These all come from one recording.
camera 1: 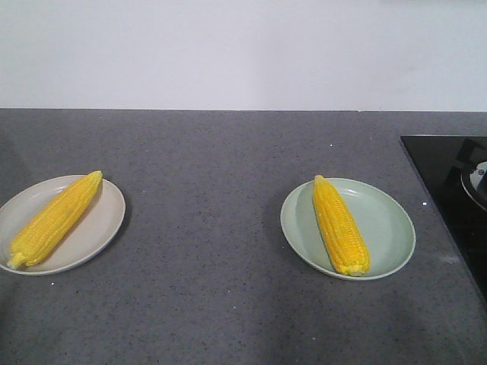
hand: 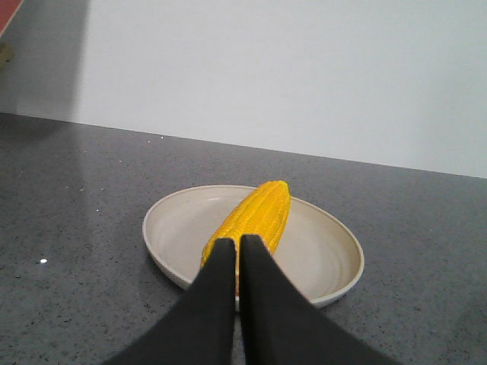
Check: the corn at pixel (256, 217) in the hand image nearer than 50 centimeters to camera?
yes

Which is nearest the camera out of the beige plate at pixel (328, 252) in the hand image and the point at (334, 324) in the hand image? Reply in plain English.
The closer one is the point at (334, 324) in the hand image.

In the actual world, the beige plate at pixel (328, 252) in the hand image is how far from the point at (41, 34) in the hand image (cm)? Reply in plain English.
It's about 59.5 centimeters.

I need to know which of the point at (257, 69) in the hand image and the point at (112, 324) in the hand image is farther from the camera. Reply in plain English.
The point at (257, 69) in the hand image lies farther out.

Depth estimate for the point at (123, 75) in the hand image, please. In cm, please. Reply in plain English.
Roughly 66.4 centimeters from the viewpoint.

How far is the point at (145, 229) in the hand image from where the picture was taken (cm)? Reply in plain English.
Estimated at 31.7 centimeters.

